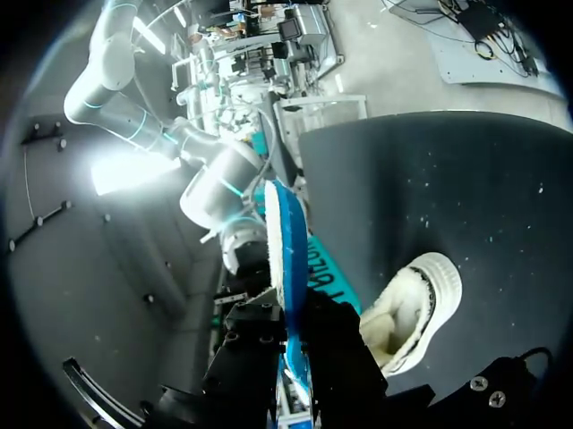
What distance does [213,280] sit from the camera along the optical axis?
407.7cm

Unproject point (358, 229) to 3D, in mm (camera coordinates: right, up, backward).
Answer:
(134, -20, -360)

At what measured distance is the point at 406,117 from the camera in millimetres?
155

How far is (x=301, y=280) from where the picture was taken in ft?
0.290

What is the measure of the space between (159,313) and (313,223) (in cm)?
351.4

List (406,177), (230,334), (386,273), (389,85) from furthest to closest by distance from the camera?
(389,85), (386,273), (406,177), (230,334)

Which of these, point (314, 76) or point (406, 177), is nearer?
point (406, 177)

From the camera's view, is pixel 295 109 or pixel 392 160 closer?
pixel 392 160

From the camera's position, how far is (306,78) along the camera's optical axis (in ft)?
6.289

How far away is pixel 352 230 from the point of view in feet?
1.295

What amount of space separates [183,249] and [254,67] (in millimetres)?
4235

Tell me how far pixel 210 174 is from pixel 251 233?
130 millimetres

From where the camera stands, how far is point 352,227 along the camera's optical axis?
391mm

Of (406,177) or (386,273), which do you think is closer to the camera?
(406,177)

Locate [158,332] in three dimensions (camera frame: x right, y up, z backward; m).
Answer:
(-2.358, -2.028, -2.296)

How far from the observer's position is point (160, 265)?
2.777 metres

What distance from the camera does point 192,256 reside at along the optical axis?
4497 mm

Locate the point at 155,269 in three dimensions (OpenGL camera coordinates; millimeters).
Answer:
(-2436, -900, -2673)

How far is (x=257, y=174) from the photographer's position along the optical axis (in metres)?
0.347

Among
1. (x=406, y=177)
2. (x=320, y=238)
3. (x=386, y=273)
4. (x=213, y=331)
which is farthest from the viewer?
(x=213, y=331)

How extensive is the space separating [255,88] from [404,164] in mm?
4393

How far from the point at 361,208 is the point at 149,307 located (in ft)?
11.640

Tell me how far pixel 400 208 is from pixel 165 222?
4151 millimetres
